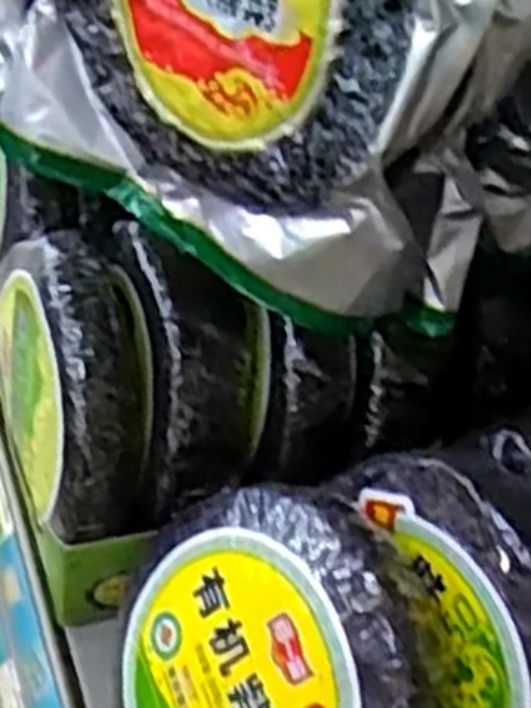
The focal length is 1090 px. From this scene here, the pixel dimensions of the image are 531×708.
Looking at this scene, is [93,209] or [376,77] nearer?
[376,77]

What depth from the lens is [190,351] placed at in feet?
2.028

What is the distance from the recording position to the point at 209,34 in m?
0.503

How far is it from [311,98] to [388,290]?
0.100 meters

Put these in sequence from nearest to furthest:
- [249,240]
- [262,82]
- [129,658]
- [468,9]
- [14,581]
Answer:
1. [468,9]
2. [262,82]
3. [249,240]
4. [129,658]
5. [14,581]

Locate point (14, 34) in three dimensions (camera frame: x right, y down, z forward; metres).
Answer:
(-0.137, -0.174, 0.582)

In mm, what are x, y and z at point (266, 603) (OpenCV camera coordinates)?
(1, 124, 541)

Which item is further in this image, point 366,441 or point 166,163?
point 366,441

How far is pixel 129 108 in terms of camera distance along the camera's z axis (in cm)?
54.7

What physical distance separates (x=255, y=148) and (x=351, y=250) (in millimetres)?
68

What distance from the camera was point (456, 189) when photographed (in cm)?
51.0

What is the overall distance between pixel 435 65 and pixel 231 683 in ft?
1.035

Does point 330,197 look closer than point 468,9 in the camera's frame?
No

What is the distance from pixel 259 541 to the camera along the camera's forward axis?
1.802 ft

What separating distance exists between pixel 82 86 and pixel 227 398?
19.3cm

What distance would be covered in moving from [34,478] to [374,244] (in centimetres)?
28.1

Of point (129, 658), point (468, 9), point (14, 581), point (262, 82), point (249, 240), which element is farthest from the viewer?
point (14, 581)

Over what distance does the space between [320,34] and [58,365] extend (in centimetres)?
24.6

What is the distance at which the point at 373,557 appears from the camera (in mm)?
530

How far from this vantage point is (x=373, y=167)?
1.516ft

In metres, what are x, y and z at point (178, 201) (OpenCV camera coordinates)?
(-0.046, -0.081, 0.575)

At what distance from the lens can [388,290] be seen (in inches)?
20.37

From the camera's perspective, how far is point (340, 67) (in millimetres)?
452
